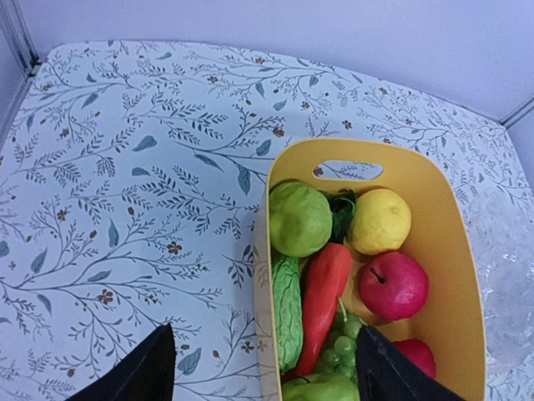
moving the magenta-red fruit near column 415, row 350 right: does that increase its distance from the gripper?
Yep
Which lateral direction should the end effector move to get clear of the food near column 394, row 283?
Left
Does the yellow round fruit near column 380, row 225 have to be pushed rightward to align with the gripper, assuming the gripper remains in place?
Nope
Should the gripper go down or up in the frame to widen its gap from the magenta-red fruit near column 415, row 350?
Up
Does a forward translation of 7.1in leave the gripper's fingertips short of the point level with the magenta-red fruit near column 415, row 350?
Nope
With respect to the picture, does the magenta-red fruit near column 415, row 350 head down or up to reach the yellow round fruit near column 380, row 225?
Up
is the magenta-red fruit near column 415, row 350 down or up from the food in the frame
Down
